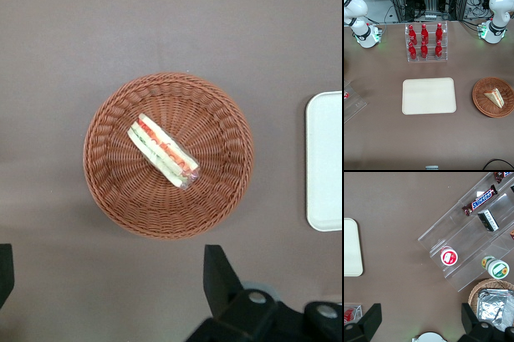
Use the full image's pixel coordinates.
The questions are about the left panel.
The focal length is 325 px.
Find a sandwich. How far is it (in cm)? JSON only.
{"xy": [162, 151], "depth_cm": 51.6}
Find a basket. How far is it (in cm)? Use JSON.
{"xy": [108, 183], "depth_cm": 59.8}
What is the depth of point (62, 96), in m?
0.601
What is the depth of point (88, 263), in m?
0.648
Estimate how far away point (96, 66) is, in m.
0.592
